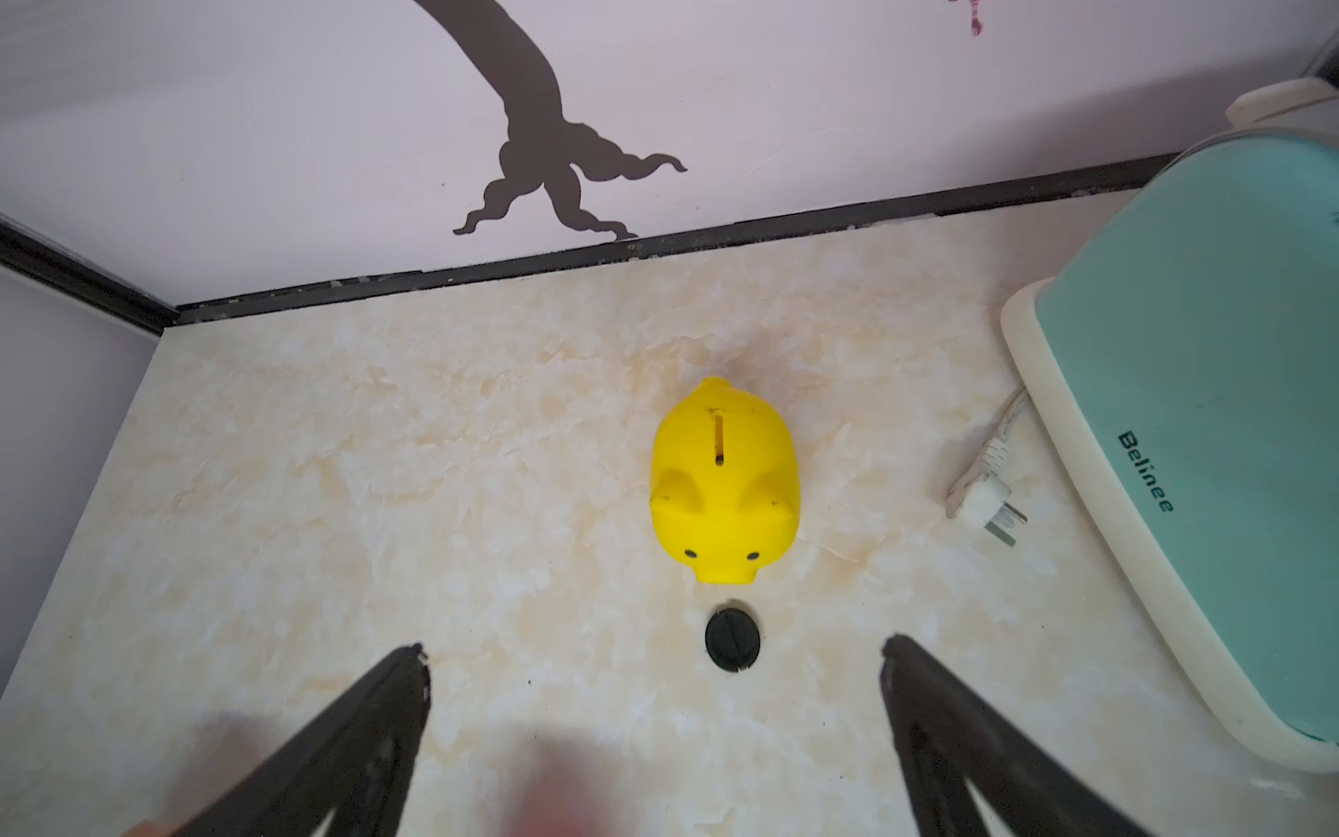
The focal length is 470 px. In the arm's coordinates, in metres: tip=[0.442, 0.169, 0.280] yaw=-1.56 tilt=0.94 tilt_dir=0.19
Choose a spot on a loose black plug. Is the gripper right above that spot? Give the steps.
Loose black plug: pixel (733, 637)
Going straight down, the gripper lands at: (740, 658)
Gap right in the image ≈ -0.004 m
Gap up in the image ≈ 0.013 m
Image right, in the arm's axes = (cos(yaw), sin(yaw)) = (cos(-1.56), sin(-1.56)) = (0.011, -1.000)
Image up, in the arm's axes = (-sin(yaw), cos(yaw)) = (1.000, 0.011)
Move = gap right * image right + gap up * image up = -0.004 * (0.011, -1.000) + 0.013 * (1.000, 0.011) = (0.013, 0.004) m
Target = tip + move = (0.442, 0.169) + (0.013, 0.004) = (0.455, 0.173) m
Distance to move = sqrt(0.013^2 + 0.004^2) = 0.014 m
Lined up (within 0.02 m)? 0.014 < 0.02, so yes
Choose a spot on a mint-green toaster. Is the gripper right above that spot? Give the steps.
Mint-green toaster: pixel (1194, 434)
Going straight down, the gripper lands at: (740, 658)
Gap right in the image ≈ 0.237 m
Gap up in the image ≈ 0.096 m
Image right, in the arm's axes = (cos(yaw), sin(yaw)) = (cos(-1.56), sin(-1.56)) = (0.011, -1.000)
Image up, in the arm's axes = (-sin(yaw), cos(yaw)) = (1.000, 0.011)
Move = gap right * image right + gap up * image up = 0.237 * (0.011, -1.000) + 0.096 * (1.000, 0.011) = (0.099, -0.236) m
Target = tip + move = (0.442, 0.169) + (0.099, -0.236) = (0.541, -0.067) m
Distance to move = sqrt(0.099^2 + (-0.236)^2) = 0.256 m
Lined up (within 0.02 m)? 0.256 >= 0.02, so no
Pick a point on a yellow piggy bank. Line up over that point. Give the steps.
Yellow piggy bank: pixel (724, 479)
Going straight down, the gripper lands at: (740, 658)
Gap right in the image ≈ 0.004 m
Gap up in the image ≈ 0.087 m
Image right, in the arm's axes = (cos(yaw), sin(yaw)) = (cos(-1.56), sin(-1.56)) = (0.011, -1.000)
Image up, in the arm's axes = (-sin(yaw), cos(yaw)) = (1.000, 0.011)
Move = gap right * image right + gap up * image up = 0.004 * (0.011, -1.000) + 0.087 * (1.000, 0.011) = (0.087, -0.003) m
Target = tip + move = (0.442, 0.169) + (0.087, -0.003) = (0.529, 0.166) m
Distance to move = sqrt(0.087^2 + (-0.003)^2) = 0.087 m
Lined up already (within 0.02 m)? 0.087 >= 0.02, so no
